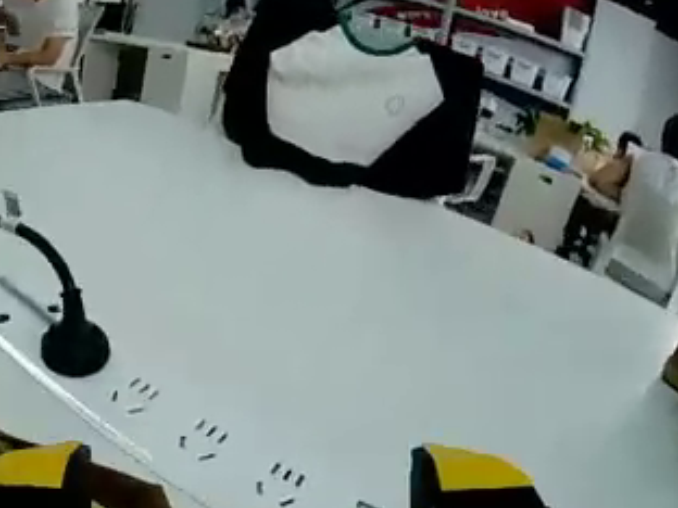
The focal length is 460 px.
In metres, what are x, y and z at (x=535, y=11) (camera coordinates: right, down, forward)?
(2.146, -2.423, 3.959)

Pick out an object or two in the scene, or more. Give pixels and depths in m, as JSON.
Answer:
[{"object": "black-and-white shirt", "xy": [355, 94], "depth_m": 0.777}, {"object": "socket strip", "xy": [214, 441], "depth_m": 0.199}]

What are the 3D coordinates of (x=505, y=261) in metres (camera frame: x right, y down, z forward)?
(0.218, 0.010, 0.571)

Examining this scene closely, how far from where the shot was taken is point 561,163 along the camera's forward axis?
225.7 cm

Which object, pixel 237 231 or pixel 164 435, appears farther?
pixel 237 231

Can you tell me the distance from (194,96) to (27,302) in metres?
3.145

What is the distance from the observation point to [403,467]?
0.221 metres

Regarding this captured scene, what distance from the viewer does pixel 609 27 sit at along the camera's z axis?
3601 mm

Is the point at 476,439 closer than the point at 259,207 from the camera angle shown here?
Yes

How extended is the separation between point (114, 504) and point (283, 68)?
79.0 centimetres

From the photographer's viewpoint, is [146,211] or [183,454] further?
[146,211]

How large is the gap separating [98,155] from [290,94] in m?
0.394

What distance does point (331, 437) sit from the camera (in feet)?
0.743

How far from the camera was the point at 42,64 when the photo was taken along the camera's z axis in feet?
5.161

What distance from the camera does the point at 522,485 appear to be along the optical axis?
0.281 feet

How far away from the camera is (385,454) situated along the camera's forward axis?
227mm

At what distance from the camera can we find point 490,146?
8.008ft

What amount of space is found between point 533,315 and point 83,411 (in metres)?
0.414
